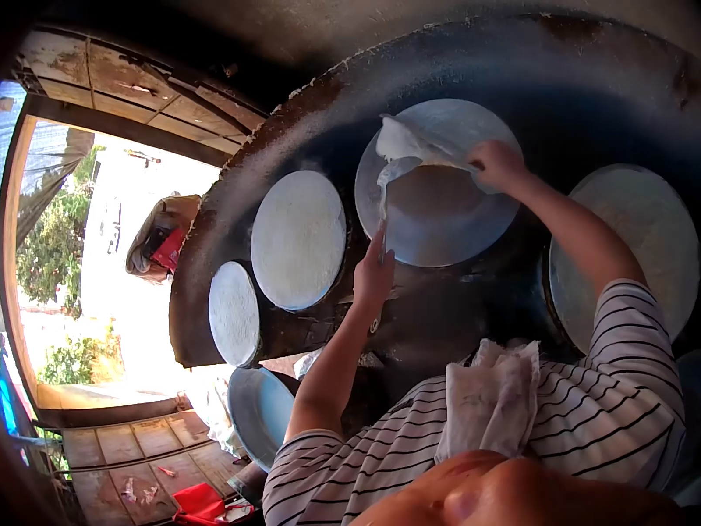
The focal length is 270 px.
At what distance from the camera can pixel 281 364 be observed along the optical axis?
199.1cm

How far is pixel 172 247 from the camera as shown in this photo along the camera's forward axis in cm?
164.8

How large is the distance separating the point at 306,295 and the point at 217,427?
8.359ft

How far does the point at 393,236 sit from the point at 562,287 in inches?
13.74

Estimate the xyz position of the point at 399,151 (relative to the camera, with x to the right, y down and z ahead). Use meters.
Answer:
(0.103, -0.239, 0.537)

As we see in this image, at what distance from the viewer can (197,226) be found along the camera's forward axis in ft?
2.90

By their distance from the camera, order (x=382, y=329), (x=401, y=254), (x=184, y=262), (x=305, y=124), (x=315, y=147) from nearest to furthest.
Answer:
(x=401, y=254), (x=305, y=124), (x=315, y=147), (x=184, y=262), (x=382, y=329)

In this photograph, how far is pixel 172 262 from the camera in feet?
5.43

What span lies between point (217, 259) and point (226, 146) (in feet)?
2.86

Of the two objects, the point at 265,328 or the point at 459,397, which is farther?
the point at 265,328

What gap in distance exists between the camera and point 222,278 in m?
0.94

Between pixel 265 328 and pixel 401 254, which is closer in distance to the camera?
pixel 401 254

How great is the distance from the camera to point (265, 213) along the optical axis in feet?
2.57

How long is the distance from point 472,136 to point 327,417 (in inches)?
22.20

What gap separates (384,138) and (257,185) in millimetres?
539

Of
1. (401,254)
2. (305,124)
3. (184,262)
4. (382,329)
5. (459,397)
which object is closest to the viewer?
(459,397)

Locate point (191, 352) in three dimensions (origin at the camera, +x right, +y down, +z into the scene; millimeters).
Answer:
(-818, 455, 1147)

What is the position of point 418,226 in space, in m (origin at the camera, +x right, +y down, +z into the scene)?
(0.133, -0.071, 0.512)

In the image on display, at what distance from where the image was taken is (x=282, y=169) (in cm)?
87.1

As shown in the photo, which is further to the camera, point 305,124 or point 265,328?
point 265,328

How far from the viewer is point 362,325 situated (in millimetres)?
424

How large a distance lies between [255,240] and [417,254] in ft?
1.71

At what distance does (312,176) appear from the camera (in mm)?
673
